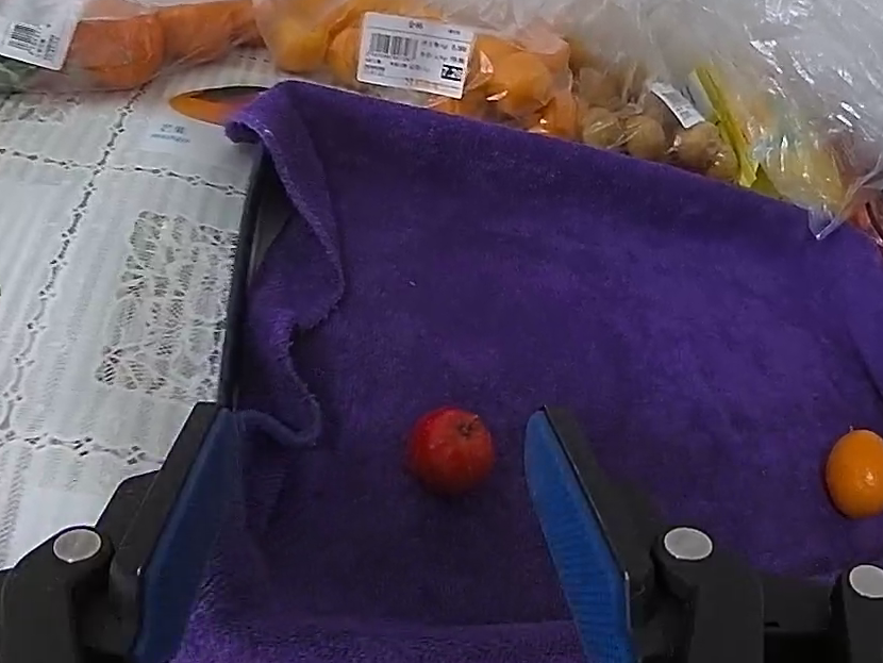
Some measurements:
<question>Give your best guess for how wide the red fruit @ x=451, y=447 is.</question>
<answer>0.024 meters</answer>
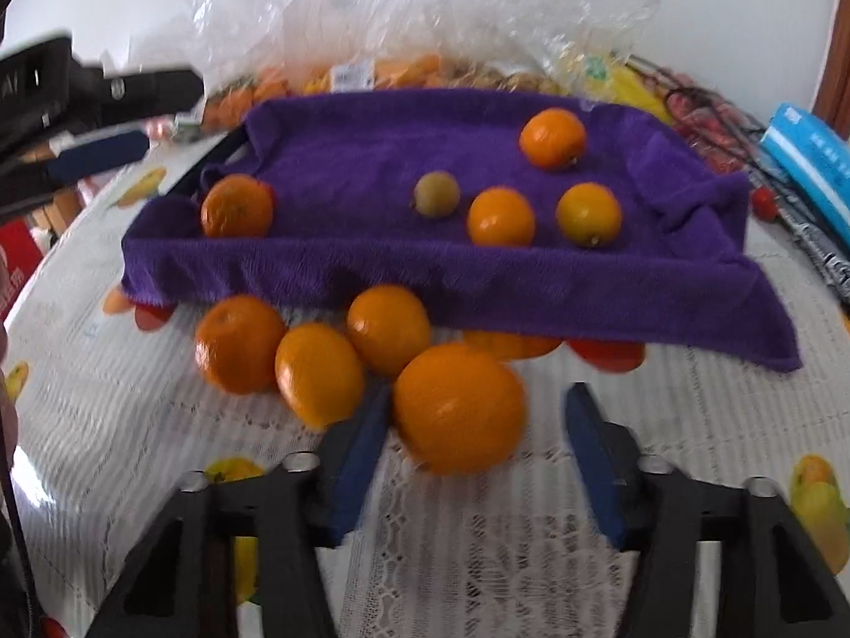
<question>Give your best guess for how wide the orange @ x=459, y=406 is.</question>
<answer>0.040 meters</answer>
